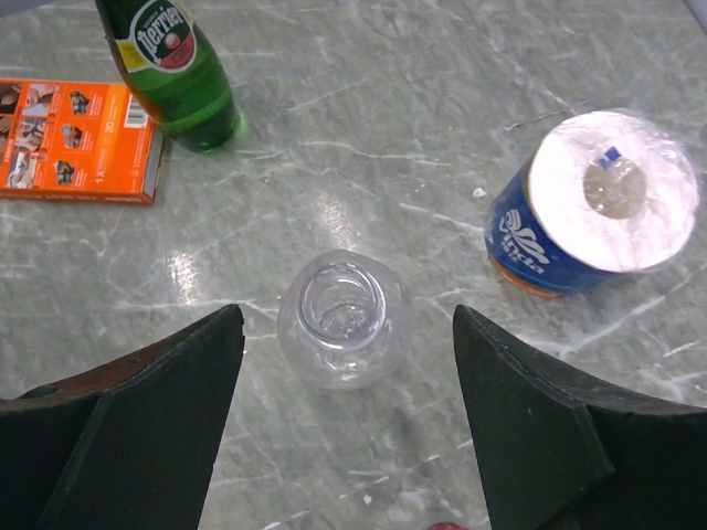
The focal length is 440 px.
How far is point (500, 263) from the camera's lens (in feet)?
1.12

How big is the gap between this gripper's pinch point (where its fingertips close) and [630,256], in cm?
19.5

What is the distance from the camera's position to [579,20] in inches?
16.23

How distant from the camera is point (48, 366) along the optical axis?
1.098 feet

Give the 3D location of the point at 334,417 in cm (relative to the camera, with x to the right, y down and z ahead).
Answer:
(-2.1, 11.7, 32.8)

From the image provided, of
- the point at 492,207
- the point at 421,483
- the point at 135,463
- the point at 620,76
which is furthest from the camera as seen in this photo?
the point at 620,76

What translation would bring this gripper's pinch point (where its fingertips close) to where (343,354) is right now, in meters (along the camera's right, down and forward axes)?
(-0.002, 0.015, 0.010)

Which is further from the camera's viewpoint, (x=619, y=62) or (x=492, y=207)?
(x=619, y=62)

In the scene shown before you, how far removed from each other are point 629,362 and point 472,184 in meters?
0.19

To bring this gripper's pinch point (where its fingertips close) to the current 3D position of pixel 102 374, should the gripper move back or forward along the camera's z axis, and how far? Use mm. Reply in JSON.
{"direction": "back", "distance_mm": 62}

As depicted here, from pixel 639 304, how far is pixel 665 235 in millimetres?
116

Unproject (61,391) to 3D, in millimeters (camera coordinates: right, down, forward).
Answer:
(-54, 23, 77)

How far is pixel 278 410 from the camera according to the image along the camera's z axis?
329mm

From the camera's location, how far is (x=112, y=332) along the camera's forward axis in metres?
0.34

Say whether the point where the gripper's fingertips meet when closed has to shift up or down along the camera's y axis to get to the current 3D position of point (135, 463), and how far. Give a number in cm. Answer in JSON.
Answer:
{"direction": "down", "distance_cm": 1.9}

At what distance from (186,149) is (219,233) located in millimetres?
84

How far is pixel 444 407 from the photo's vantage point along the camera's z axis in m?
0.33

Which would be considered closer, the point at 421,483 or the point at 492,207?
the point at 421,483

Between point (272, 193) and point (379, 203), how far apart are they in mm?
91

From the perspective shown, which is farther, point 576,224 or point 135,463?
point 576,224

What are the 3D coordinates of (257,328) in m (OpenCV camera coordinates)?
(-0.082, 0.052, 0.342)

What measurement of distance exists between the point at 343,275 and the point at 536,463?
8.8 centimetres

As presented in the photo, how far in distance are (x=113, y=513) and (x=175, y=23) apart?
0.28 metres

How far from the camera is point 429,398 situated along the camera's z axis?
33.2 centimetres

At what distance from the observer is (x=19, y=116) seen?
356mm

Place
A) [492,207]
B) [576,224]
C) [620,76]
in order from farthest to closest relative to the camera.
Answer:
1. [620,76]
2. [492,207]
3. [576,224]

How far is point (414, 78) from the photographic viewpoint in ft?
1.30
